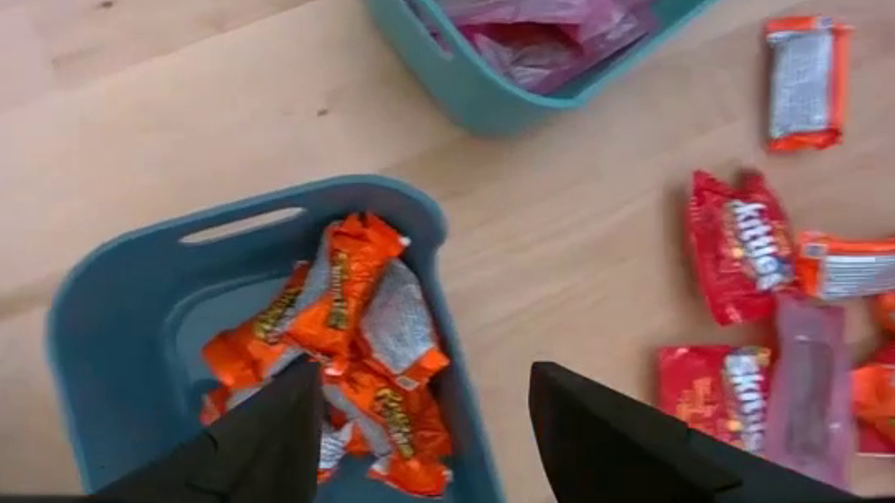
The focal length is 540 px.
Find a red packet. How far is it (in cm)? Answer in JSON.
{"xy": [738, 219], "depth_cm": 27.9}
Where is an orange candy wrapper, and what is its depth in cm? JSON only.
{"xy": [364, 241], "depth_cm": 22.1}
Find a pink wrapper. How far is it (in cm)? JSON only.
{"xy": [811, 419], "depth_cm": 27.8}
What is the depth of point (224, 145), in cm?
26.7
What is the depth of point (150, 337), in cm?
24.4
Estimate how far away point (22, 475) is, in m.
0.25
